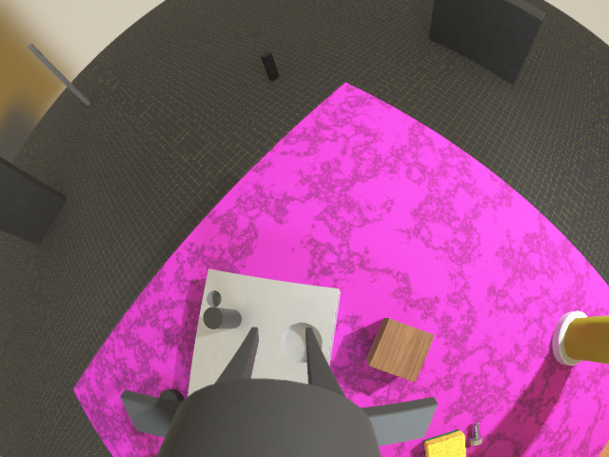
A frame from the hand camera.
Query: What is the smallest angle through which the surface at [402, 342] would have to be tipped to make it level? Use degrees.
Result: 0
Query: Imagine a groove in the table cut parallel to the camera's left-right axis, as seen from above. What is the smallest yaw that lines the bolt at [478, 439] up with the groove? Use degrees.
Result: 86
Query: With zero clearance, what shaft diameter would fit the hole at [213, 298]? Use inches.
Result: 1
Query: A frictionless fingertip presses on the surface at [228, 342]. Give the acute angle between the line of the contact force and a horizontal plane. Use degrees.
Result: 90
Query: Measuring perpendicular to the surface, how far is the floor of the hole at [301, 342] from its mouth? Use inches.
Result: 1
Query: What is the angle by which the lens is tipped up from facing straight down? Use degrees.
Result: 21
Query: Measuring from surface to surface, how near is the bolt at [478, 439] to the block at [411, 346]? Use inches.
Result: 6
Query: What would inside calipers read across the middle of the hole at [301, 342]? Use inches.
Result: 2
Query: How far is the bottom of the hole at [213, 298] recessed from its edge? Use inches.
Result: 1
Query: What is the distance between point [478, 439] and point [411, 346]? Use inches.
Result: 8
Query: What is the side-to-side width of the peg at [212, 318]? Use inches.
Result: 1
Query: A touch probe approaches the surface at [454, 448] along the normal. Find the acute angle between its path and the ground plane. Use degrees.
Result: 90
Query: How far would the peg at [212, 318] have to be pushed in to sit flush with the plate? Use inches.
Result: 2
